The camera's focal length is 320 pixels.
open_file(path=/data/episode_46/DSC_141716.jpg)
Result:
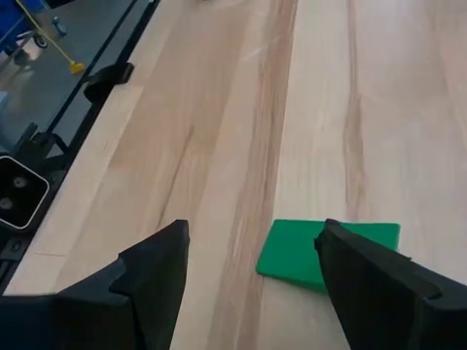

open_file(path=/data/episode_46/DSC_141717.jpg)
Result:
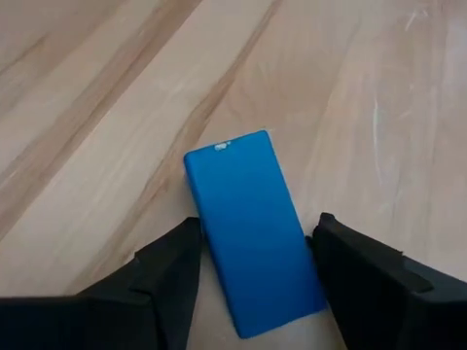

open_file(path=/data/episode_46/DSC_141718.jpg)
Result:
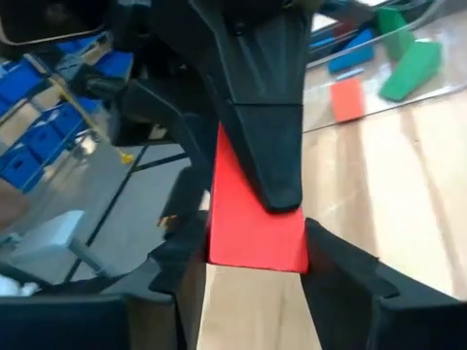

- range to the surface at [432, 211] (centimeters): 23.2
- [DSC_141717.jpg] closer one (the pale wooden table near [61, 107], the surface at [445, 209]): surface at [445, 209]
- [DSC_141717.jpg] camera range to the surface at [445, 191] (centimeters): 11.7
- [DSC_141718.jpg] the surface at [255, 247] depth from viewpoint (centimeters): 9.5
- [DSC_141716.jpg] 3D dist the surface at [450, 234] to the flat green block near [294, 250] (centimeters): 6.7
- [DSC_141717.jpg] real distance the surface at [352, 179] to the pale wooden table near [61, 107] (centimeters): 13.0
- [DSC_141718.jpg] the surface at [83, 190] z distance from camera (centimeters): 267.7
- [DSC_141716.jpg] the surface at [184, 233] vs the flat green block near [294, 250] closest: surface at [184, 233]
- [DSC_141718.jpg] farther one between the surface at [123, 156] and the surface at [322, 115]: surface at [123, 156]
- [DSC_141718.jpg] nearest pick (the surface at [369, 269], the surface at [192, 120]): surface at [369, 269]
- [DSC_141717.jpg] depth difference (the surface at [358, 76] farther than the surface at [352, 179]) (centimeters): 3.1
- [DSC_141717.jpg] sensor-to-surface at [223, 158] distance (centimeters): 10.0
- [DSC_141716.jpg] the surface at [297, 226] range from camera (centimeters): 15.6
